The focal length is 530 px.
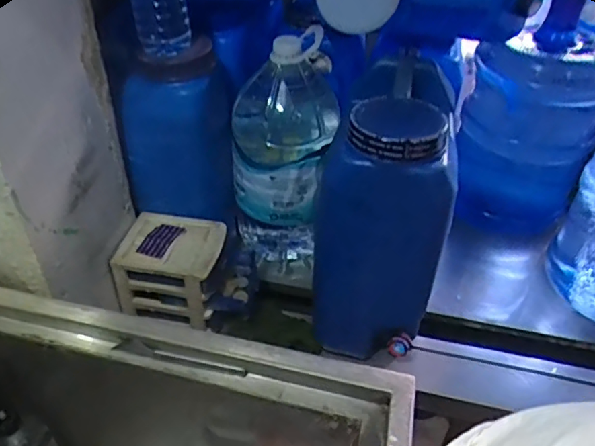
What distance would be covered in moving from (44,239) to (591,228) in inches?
33.48

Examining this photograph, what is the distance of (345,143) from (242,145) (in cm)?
29.2

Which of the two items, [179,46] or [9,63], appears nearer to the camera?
[9,63]

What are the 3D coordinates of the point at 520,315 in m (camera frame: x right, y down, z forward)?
(0.473, 0.197, 1.172)

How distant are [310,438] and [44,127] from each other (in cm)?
48.9

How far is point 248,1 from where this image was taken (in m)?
0.91

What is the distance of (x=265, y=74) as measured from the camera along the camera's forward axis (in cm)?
84.9

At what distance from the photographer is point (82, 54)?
67.9 cm

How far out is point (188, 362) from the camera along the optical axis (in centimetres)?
62.4

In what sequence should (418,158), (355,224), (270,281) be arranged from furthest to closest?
(270,281) > (355,224) > (418,158)

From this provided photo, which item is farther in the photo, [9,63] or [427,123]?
[427,123]

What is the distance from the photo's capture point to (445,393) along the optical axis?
867mm

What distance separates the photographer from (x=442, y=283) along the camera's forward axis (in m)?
1.24

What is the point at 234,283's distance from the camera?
93.2cm

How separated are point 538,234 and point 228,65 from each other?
0.69m

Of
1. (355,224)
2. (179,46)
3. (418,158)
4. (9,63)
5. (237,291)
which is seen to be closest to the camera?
(9,63)

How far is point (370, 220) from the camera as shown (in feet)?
2.33

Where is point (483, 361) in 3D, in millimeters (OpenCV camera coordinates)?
(303, 228, 897)

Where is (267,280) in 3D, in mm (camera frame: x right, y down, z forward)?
(-59, 112, 1031)

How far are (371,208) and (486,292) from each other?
0.62 metres

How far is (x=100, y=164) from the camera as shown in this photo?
30.38 inches

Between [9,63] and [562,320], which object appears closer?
[9,63]

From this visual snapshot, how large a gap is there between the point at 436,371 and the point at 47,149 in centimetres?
68.1
